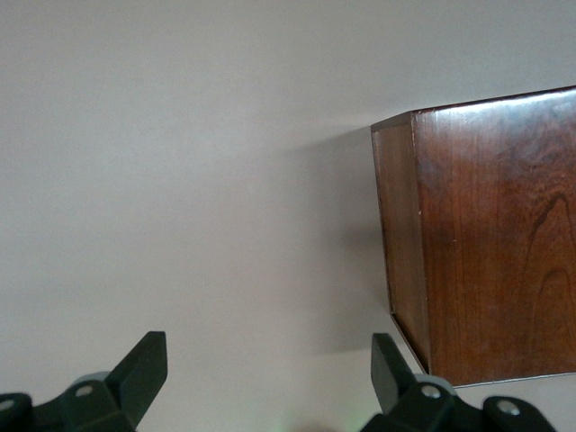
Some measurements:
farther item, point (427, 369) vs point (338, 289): point (338, 289)
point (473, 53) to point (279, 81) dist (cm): 31.8
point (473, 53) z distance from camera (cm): 55.9
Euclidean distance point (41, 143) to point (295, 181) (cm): 44.5
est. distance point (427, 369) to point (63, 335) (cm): 65.3
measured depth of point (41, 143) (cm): 59.9
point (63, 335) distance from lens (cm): 66.5
